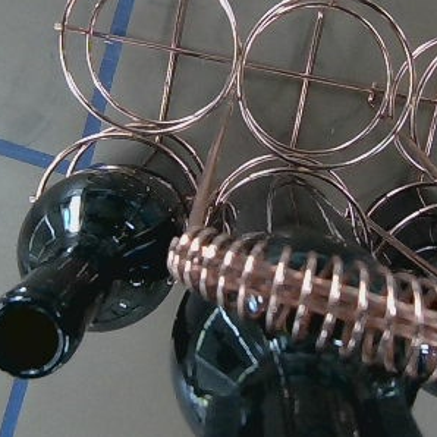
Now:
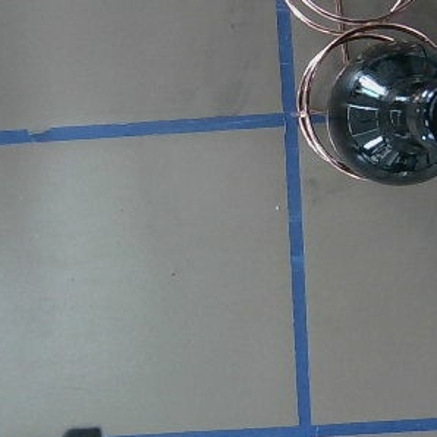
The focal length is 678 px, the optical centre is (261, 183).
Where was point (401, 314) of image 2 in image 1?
[126, 402]
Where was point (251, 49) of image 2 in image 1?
[64, 86]
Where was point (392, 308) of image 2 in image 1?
[120, 393]
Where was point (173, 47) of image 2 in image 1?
out of view
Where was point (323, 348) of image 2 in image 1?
[37, 407]
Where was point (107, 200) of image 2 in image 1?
out of view
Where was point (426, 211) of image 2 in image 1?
hidden
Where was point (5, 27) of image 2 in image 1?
out of view
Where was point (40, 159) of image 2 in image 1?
out of view
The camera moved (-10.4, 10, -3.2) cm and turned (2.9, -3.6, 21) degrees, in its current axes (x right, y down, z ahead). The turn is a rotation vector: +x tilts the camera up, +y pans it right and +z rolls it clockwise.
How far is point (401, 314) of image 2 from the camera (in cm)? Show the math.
In image 1: (126, 402)
Lens distortion: small
Without the rotation = (126, 402) rotated by (-2.9, 3.6, -21) degrees = (261, 465)
Shift in y = 465 - 314 = 151 px
Pixels from centre = 465 - 183 = 282 px
Depth = (focal length * move down - pixels from centre * move ahead) / shift = (678 * 10 - 282 * (-3.2)) / 151 = (6780 - (-902.4)) / 151 = 7682.4 / 151 = 50.9 cm
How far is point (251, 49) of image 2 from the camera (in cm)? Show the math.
In image 1: (64, 86)
Lens distortion: small
Without the rotation = (64, 86) rotated by (-2.9, 3.6, -21) degrees = (94, 189)
Shift in x = 94 - 251 = -157 px
Pixels from centre = 94 - 261 = -167 px
Depth = (focal length * move right - pixels from centre * move ahead) / shift = (678 * (-10.4) - (-167) * (-3.2)) / (-157) = (-7051.2 - 534.4) / (-157) = -7585.6 / (-157) = 48.3 cm
